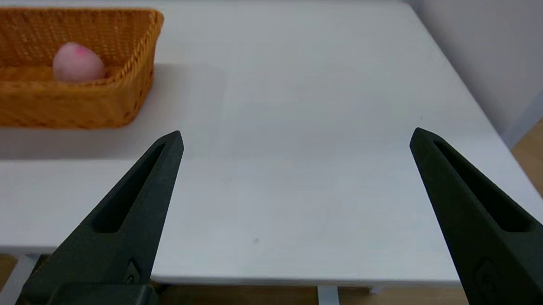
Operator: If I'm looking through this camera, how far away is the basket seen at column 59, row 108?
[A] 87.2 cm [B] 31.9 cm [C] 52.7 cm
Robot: [B] 31.9 cm
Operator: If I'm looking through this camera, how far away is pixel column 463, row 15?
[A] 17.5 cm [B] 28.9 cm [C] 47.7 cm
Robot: [C] 47.7 cm
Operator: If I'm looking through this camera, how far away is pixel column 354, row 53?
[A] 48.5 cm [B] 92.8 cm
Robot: [A] 48.5 cm
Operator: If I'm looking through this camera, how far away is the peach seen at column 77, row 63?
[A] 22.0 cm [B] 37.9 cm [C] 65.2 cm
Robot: [B] 37.9 cm
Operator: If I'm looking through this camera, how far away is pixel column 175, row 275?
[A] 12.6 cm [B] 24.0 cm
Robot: [B] 24.0 cm
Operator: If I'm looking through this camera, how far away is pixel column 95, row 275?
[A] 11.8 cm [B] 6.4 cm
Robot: [B] 6.4 cm
